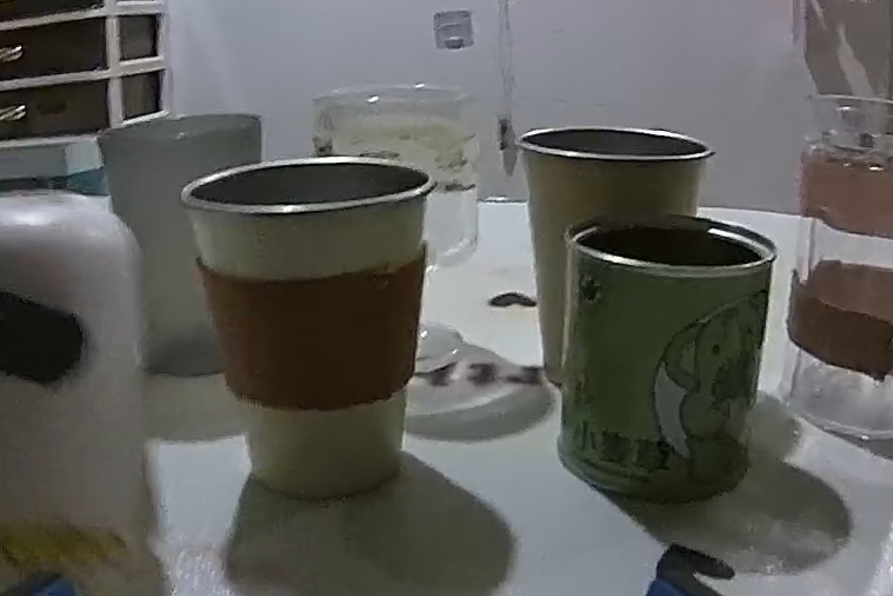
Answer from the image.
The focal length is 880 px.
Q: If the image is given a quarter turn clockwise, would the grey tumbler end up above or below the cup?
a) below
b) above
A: b) above
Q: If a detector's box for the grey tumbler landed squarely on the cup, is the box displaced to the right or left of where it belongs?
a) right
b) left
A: a) right
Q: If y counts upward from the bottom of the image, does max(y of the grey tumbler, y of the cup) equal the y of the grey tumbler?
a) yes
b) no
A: a) yes
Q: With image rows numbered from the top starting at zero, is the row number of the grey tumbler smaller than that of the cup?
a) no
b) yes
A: b) yes
